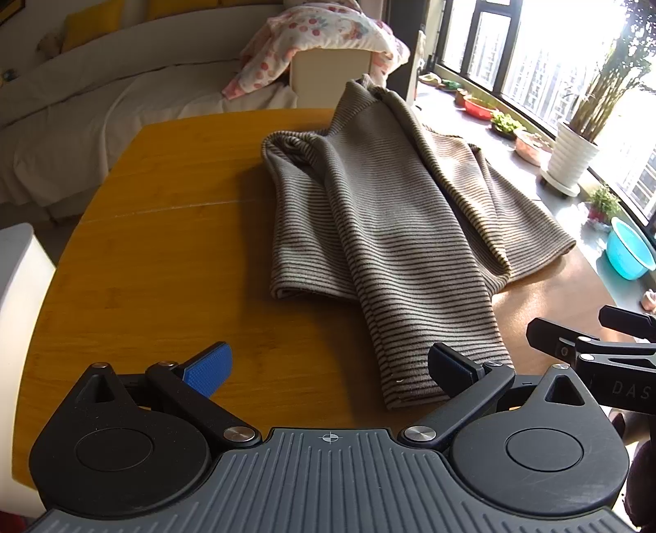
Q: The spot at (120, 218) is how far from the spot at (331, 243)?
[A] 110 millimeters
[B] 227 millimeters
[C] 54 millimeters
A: B
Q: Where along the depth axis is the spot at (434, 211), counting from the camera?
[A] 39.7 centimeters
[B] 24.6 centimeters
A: B
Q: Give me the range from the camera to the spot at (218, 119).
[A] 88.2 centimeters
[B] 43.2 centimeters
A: B
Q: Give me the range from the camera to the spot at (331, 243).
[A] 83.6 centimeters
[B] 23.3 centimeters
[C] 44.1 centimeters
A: B
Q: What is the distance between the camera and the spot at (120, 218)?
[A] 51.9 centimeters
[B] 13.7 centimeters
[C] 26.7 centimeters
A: C
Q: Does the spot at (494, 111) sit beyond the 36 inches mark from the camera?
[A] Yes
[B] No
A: A
